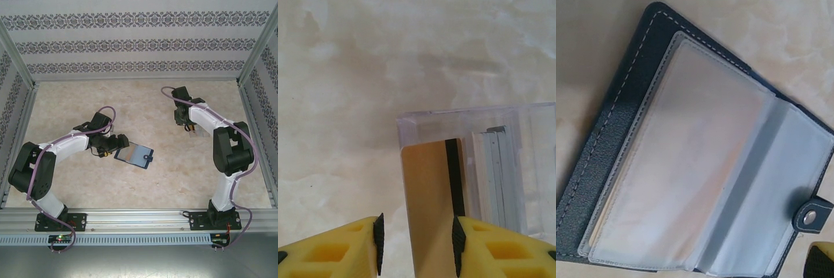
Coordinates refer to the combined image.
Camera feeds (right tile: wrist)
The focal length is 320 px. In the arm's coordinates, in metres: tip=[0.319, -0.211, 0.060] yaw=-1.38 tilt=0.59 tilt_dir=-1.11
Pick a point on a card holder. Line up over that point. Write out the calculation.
Card holder: pixel (686, 161)
Going straight down, the gripper lands at: (614, 202)
Offset right in the picture ≈ 0.033 m
Offset up in the picture ≈ 0.011 m
Picture right, in the arm's axes = (cos(yaw), sin(yaw)) = (cos(-1.38), sin(-1.38)) = (0.190, -0.982)
Picture up, in the arm's axes = (-sin(yaw), cos(yaw)) = (0.982, 0.190)
Move = offset right × picture right + offset up × picture up = 0.033 × (0.190, -0.982) + 0.011 × (0.982, 0.190) = (0.017, -0.030) m
New position = tip + move = (0.319, -0.211) + (0.017, -0.030) = (0.336, -0.241) m
Length of the move = √(0.017² + (-0.030)²) = 0.034 m
Lined up to begin with (within 0.02 m)? 0.034 ≥ 0.02, so no
